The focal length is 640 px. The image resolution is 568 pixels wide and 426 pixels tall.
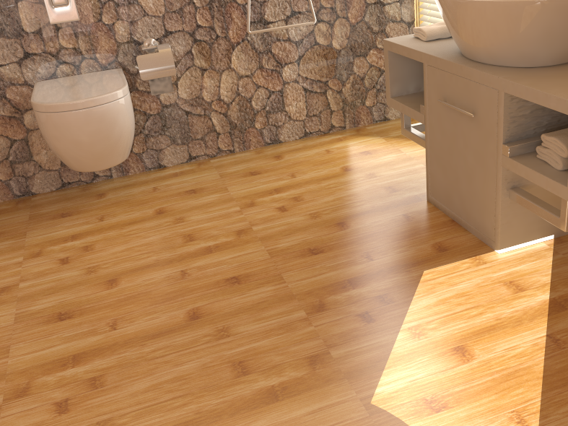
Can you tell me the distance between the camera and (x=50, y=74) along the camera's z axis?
281 cm

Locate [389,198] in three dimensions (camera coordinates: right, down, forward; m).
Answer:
(0.42, -0.06, 2.51)

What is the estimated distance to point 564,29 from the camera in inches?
68.9

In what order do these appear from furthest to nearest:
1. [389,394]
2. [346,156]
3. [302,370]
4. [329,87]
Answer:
[329,87] → [346,156] → [302,370] → [389,394]

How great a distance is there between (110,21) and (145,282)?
4.18ft

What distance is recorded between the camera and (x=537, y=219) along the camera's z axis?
2026 millimetres

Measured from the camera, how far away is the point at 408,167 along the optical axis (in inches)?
109

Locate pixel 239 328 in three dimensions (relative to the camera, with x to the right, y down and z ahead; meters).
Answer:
(-0.13, 0.33, 1.84)

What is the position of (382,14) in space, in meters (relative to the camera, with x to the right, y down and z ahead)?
(0.49, -0.98, 3.14)

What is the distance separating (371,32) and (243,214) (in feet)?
4.05

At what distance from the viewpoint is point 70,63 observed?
2814 mm

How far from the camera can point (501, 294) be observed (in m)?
1.83

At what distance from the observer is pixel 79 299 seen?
210 centimetres

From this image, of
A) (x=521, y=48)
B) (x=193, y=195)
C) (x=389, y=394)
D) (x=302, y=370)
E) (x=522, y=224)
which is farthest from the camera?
(x=193, y=195)

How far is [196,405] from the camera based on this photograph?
1.57 meters

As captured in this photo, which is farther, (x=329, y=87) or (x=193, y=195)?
(x=329, y=87)

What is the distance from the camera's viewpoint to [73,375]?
174cm

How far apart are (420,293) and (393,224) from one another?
47cm

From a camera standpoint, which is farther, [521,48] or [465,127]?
[465,127]

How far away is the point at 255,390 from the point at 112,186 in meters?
1.67

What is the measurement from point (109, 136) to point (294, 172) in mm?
822

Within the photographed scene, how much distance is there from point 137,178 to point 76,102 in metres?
0.71

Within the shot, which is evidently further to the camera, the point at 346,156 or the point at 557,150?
the point at 346,156
